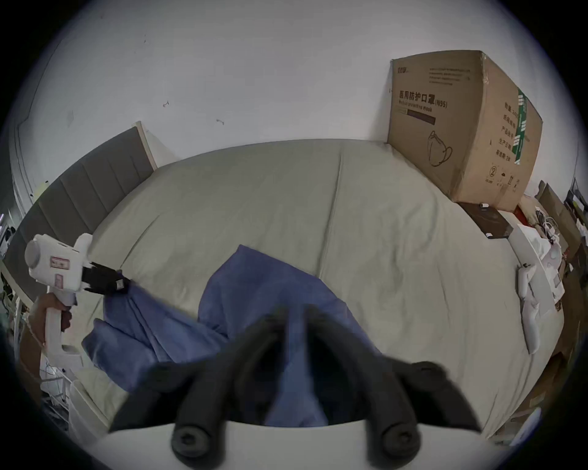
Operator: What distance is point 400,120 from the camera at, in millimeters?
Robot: Somewhere near 615 millimeters.
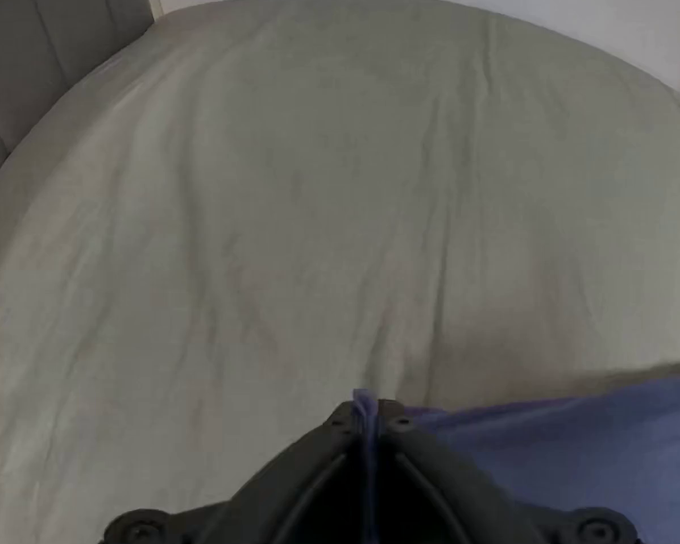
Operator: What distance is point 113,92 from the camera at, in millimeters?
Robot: Somewhere near 315 millimeters.
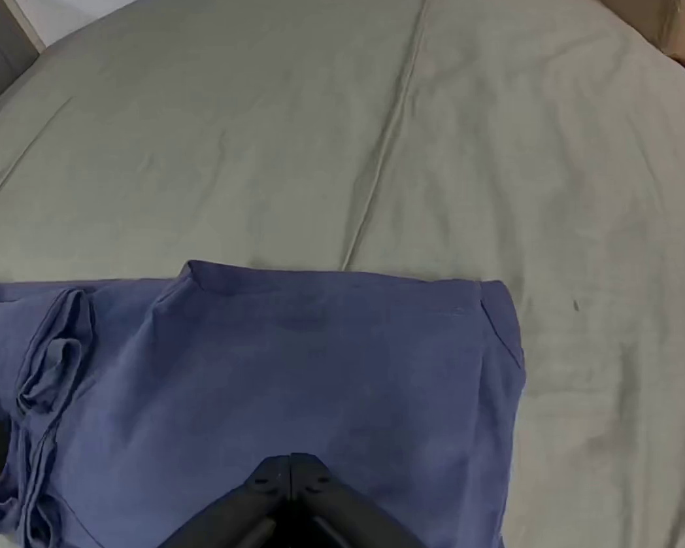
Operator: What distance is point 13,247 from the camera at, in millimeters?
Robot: Somewhere near 265 millimeters.
